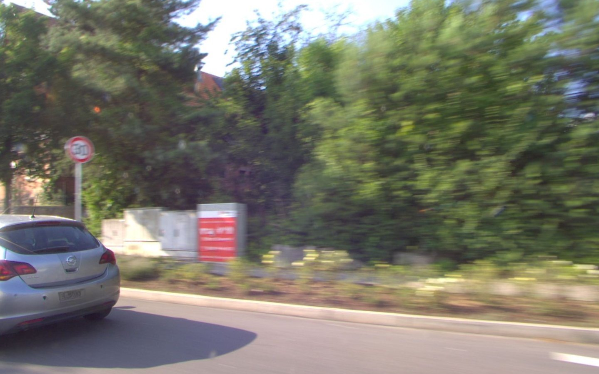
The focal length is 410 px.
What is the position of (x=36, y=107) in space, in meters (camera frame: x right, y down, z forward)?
(-6.37, -1.87, 9.64)

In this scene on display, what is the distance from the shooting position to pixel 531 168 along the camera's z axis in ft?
27.5

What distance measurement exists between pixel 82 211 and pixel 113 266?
1874 centimetres

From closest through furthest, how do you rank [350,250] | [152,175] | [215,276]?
[215,276]
[350,250]
[152,175]

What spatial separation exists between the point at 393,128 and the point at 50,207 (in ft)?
61.6

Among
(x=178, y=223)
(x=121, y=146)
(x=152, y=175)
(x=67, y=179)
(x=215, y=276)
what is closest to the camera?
(x=215, y=276)

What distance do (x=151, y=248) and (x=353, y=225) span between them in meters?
6.18

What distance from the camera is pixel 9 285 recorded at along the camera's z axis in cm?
387

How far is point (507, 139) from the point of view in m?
8.41

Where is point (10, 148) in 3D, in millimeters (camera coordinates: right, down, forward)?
(-7888, -1009, 10743)

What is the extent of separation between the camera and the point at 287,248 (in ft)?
32.4

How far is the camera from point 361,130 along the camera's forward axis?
950 centimetres

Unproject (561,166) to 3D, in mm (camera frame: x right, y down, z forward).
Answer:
(5309, -390, 8719)

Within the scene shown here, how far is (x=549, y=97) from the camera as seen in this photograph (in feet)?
27.5

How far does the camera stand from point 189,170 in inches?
490

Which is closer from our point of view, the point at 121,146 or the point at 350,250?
the point at 350,250

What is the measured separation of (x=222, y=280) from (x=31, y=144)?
807 centimetres

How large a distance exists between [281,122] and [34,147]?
7.46 meters

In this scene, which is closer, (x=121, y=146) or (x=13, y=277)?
(x=13, y=277)

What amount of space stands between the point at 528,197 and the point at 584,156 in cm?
118

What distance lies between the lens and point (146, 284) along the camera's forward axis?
7.38m

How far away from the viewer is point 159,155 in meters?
11.9

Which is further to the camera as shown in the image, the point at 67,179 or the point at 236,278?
the point at 67,179
